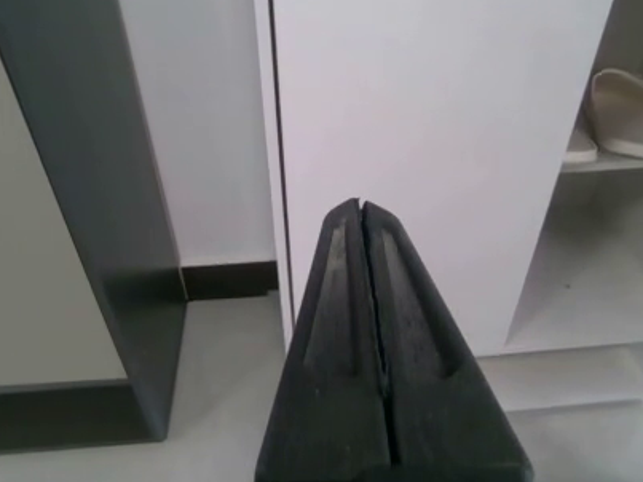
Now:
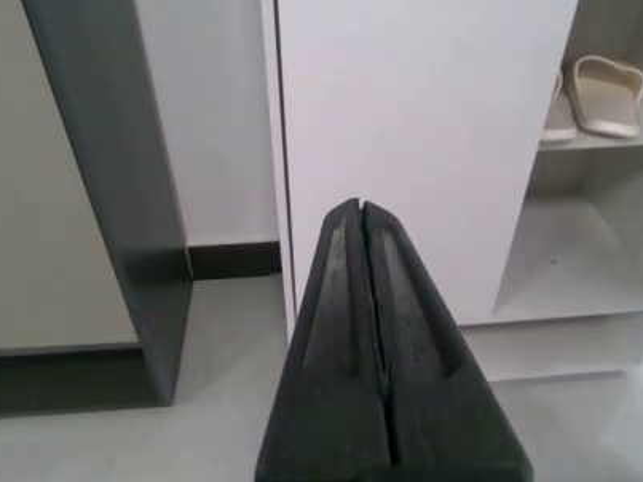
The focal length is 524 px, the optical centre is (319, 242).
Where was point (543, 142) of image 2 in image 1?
[564, 162]
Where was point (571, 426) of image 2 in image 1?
[588, 460]
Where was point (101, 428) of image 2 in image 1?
[89, 466]
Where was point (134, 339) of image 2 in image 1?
[124, 375]
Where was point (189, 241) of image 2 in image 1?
[182, 262]
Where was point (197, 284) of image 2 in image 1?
[191, 306]
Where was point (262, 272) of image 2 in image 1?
[260, 291]
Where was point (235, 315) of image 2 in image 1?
[232, 339]
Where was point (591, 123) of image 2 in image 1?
[611, 144]
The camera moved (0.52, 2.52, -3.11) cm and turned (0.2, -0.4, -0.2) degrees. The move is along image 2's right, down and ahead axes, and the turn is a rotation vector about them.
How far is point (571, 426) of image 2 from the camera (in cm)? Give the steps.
Match in image 1: (588, 460)
Lens distortion: small
Without the rotation = (588, 460) rotated by (-0.2, 0.4, 0.2) degrees = (592, 464)
Shift in y = 464 - 426 = 38 px
Pixels from centre = 464 - 242 = 222 px
Depth = (focal length * move down - pixels from centre * move ahead) / shift = (524 * 2.52 - 222 * (-3.11)) / 38 = (1320.48 - (-690.42)) / 38 = 2010.9 / 38 = 52.9 cm
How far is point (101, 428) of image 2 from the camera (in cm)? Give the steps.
Match in image 1: (89, 466)
Lens distortion: small
Without the rotation = (89, 466) rotated by (-0.2, 0.4, 0.2) degrees = (92, 467)
Shift in y = 467 - 428 = 39 px
Pixels from centre = 467 - 242 = 225 px
Depth = (focal length * move down - pixels from centre * move ahead) / shift = (524 * 2.52 - 225 * (-3.11)) / 39 = (1320.48 - (-699.75)) / 39 = 2020.23 / 39 = 51.8 cm
